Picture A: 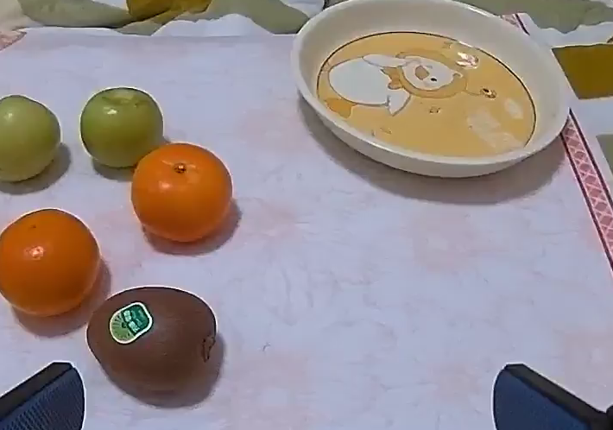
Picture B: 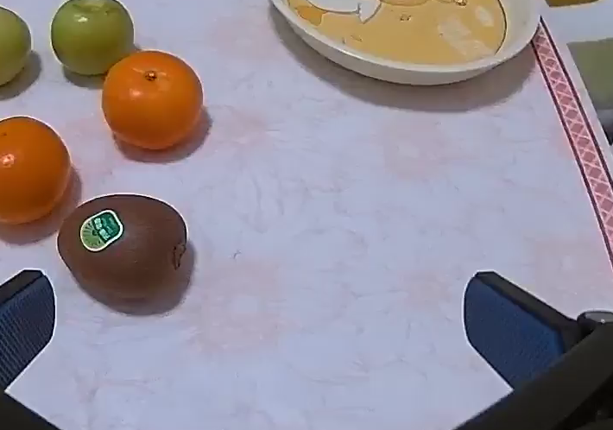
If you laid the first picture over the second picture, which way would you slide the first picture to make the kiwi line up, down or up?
Up.
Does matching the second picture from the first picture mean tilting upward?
No.
